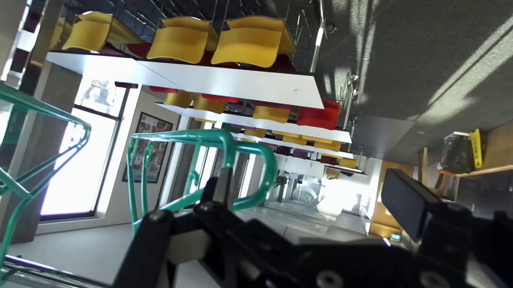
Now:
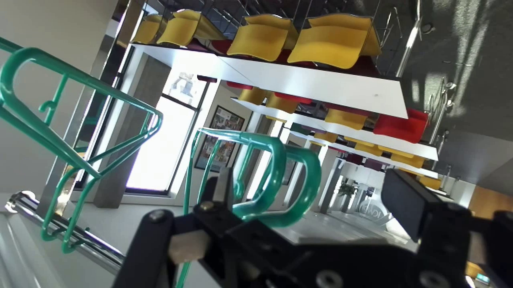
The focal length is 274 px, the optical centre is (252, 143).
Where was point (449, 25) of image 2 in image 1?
[347, 25]
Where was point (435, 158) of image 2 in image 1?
[349, 141]
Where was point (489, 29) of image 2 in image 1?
[376, 28]
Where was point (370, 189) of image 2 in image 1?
[300, 177]
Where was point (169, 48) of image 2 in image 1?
[78, 54]
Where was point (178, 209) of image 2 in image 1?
[111, 228]
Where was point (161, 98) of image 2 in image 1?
[73, 110]
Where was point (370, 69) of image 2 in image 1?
[288, 66]
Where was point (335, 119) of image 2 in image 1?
[262, 115]
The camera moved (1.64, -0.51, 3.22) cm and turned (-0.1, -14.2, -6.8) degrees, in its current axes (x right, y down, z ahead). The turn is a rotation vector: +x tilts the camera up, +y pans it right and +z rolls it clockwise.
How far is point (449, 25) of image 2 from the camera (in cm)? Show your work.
In image 1: (347, 25)
Lens distortion: small
Corrected for the turn = (347, 25) rotated by (0.1, 14.2, 6.8) degrees = (448, 26)
Parallax in x = 448 - 449 = -1 px, too small to triangulate
Depth by eye: about 210.5 cm
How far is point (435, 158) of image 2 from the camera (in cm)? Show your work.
In image 1: (349, 141)
Lens distortion: small
Corrected for the turn = (349, 141) rotated by (0.1, 14.2, 6.8) degrees = (434, 158)
Parallax in x = 434 - 435 = -1 px, too small to triangulate
Depth by eye: about 328.7 cm
